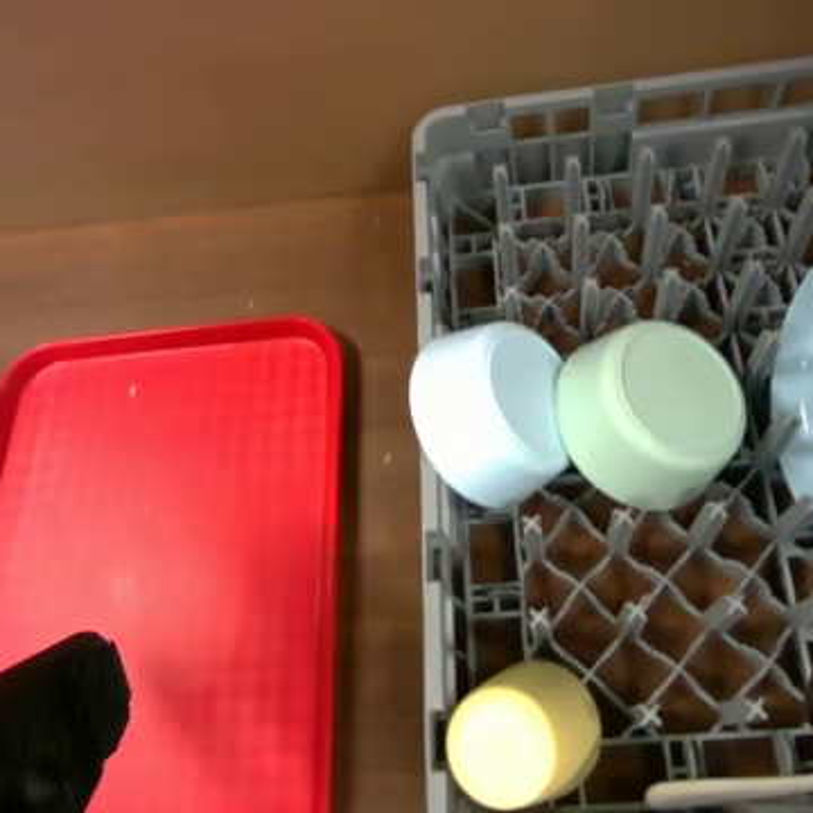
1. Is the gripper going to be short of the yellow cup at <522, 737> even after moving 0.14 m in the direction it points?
Yes
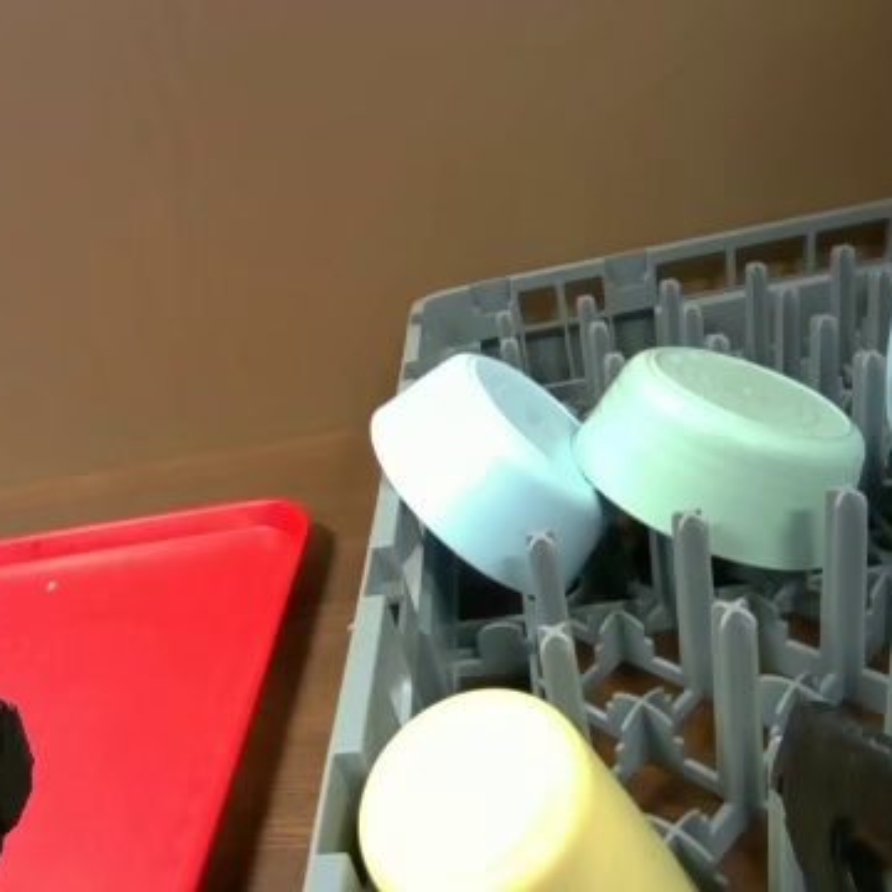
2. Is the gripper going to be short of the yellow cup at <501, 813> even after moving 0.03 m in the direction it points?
Yes
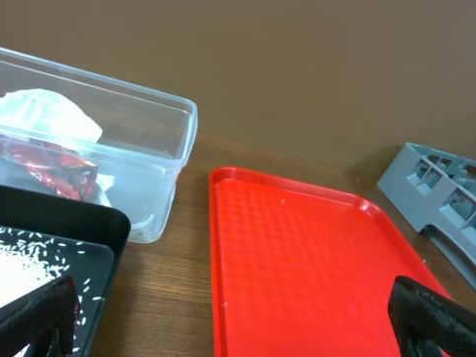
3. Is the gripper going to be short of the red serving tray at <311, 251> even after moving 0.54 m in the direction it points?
No
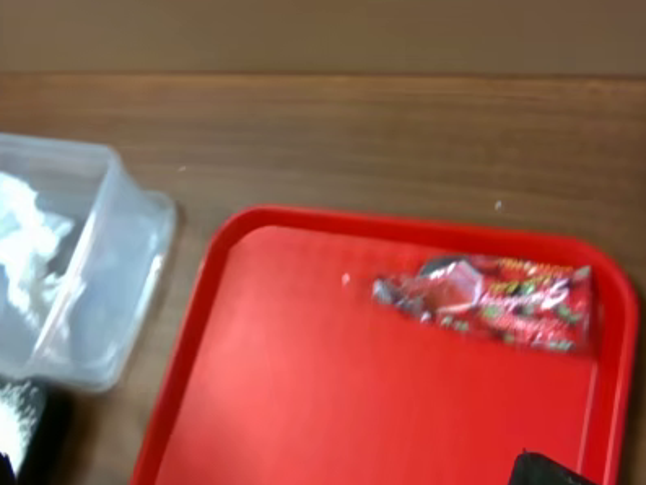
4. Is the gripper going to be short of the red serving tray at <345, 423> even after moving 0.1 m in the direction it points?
Yes
